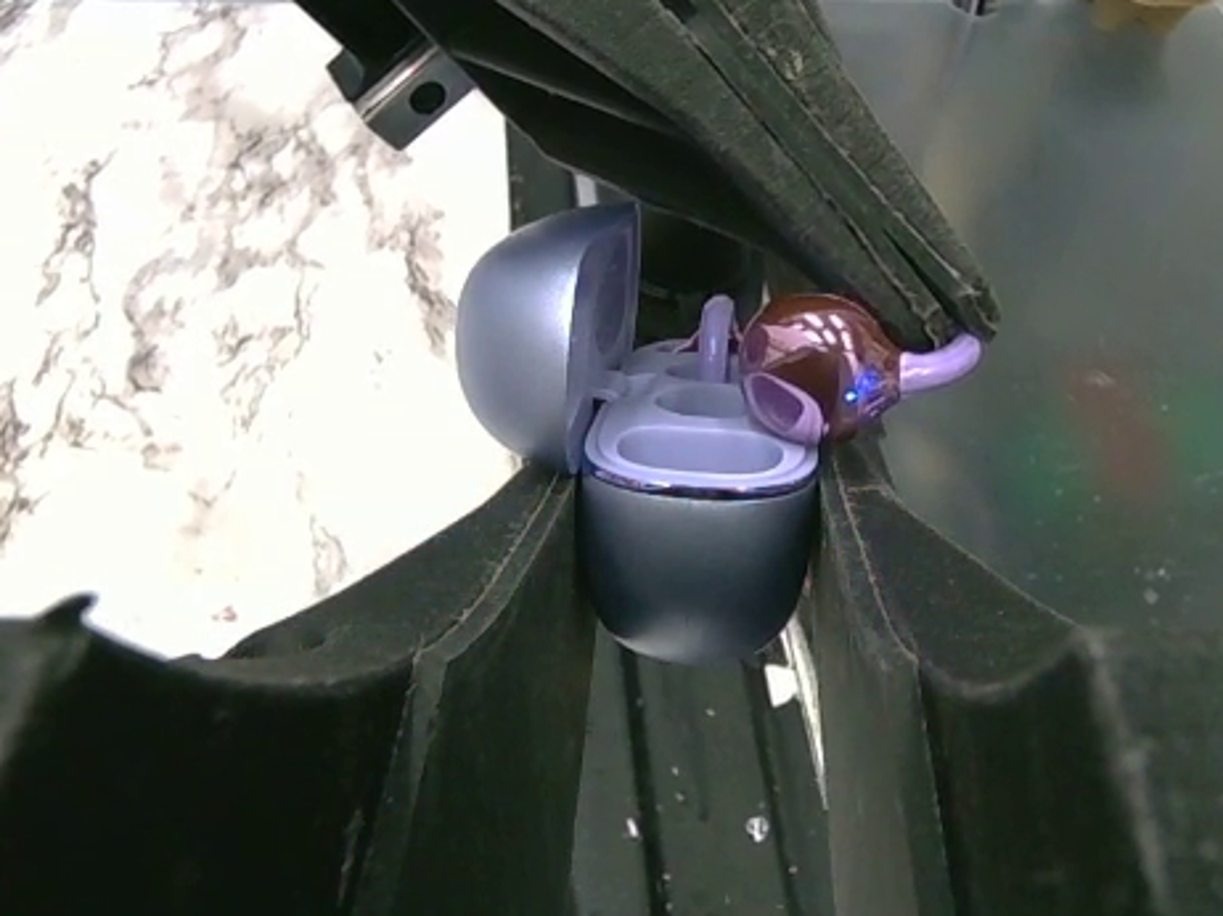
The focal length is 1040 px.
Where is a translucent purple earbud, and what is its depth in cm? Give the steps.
Position in the image: (824, 369)
Opposite edges: (833, 438), (870, 316)
Span in the image = √((870 - 833)² + (438 - 316)²) = 127 px
Physical span ≈ 1.4 cm
Depth = focal length × physical span / span in the image = 1040 × 1.4 / 127 = 11.5 cm
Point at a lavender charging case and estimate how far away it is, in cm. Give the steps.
Position in the image: (700, 520)
Opposite edges: (522, 230), (772, 640)
Span in the image = √((772 - 522)² + (640 - 230)²) = 480 px
Physical span ≈ 5.4 cm
Depth = focal length × physical span / span in the image = 1040 × 5.4 / 480 = 11.7 cm
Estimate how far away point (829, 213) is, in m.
0.12
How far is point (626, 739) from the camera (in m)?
0.37
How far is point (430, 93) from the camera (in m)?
0.16
